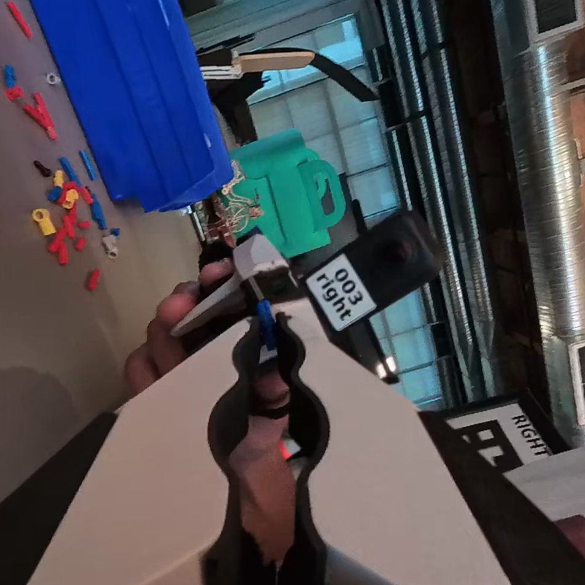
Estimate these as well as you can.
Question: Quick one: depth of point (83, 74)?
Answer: about 444 millimeters

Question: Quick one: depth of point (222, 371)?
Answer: about 104 millimeters

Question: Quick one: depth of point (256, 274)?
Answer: about 163 millimeters

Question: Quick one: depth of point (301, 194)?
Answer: about 1412 millimeters

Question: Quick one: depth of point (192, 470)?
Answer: about 78 millimeters

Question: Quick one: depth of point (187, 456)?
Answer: about 81 millimeters

